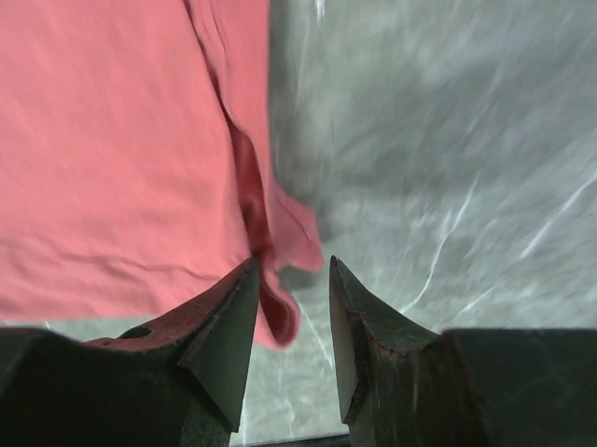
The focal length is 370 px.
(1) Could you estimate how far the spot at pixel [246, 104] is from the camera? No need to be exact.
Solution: approximately 15 cm
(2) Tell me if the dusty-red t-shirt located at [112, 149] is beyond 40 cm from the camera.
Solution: no
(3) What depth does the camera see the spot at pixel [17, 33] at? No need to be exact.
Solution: approximately 14 cm
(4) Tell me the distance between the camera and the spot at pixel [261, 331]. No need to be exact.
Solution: approximately 21 cm
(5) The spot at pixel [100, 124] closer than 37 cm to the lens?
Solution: yes
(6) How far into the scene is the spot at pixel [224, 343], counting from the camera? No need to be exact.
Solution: approximately 9 cm
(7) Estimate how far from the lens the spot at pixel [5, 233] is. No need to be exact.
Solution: approximately 19 cm
